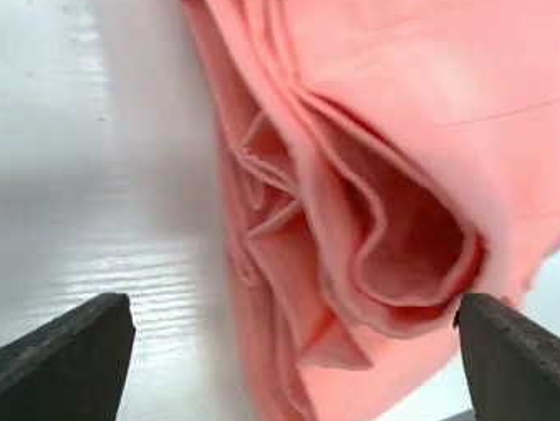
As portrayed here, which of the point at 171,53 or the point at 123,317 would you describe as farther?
the point at 171,53

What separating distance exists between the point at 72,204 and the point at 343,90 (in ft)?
0.309

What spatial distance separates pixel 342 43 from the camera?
0.661 ft

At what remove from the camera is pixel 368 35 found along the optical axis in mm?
208

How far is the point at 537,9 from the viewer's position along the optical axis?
0.261 meters

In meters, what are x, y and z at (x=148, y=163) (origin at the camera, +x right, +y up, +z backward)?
(-0.045, 0.016, -0.226)

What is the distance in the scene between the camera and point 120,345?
0.504 ft

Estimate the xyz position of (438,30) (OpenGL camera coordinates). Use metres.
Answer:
(0.056, 0.063, -0.228)

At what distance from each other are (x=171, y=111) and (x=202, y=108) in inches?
0.48

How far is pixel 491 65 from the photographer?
0.244 m

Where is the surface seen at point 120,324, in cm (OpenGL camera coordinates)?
(-3.7, -2.7, -15.3)

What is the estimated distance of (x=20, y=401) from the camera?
103mm

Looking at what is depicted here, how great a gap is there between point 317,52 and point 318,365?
10.2 centimetres

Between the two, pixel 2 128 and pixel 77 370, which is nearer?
pixel 77 370

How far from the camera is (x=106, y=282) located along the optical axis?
22.1 cm

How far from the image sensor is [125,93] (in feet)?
0.721

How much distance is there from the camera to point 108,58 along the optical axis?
216 mm

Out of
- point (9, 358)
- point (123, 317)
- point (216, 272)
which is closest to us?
point (9, 358)

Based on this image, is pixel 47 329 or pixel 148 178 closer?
pixel 47 329

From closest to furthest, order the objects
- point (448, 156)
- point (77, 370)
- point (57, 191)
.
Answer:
point (77, 370) < point (448, 156) < point (57, 191)

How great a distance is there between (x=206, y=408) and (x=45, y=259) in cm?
8.4

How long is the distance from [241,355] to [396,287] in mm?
87

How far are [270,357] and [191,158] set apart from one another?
8.0 centimetres
